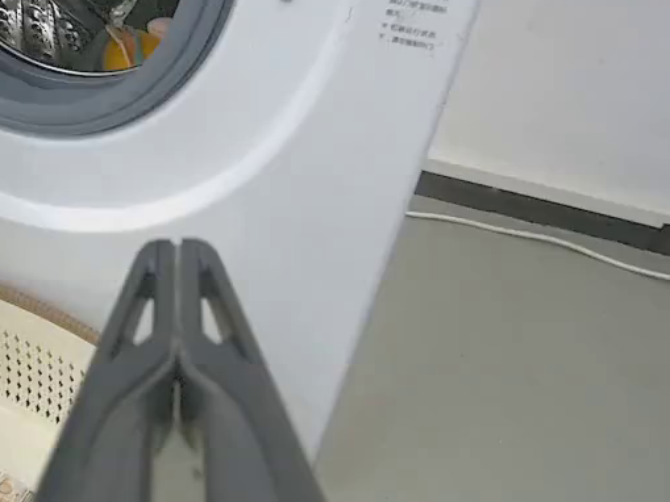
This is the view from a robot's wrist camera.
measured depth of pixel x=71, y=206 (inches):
19.6
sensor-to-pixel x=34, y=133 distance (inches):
18.3
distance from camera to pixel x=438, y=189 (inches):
40.6
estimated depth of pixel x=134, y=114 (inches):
17.3
